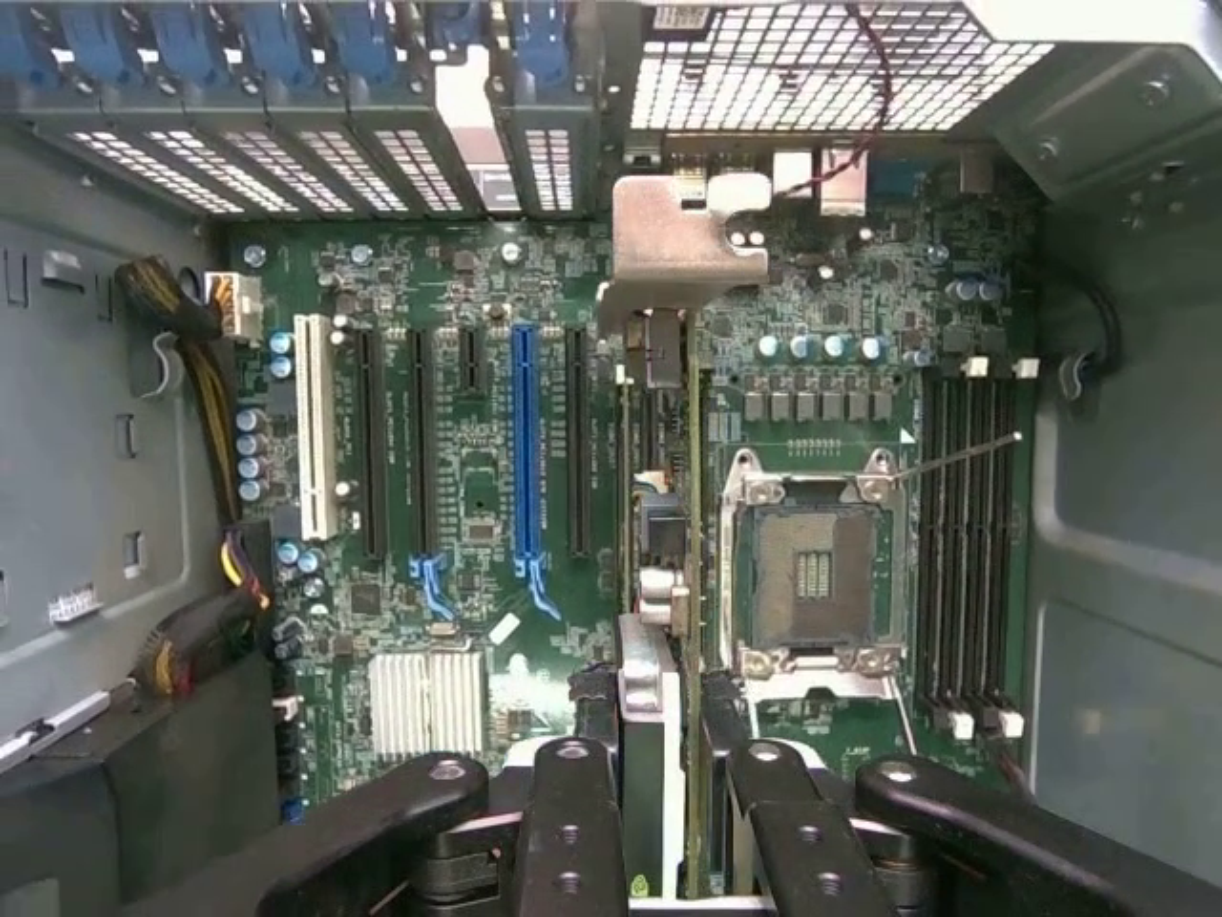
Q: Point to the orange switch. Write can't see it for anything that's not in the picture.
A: can't see it
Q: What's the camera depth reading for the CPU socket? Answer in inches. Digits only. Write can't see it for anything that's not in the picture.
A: 12.1
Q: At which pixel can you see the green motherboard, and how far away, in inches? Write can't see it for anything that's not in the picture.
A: column 459, row 497, 11.9in
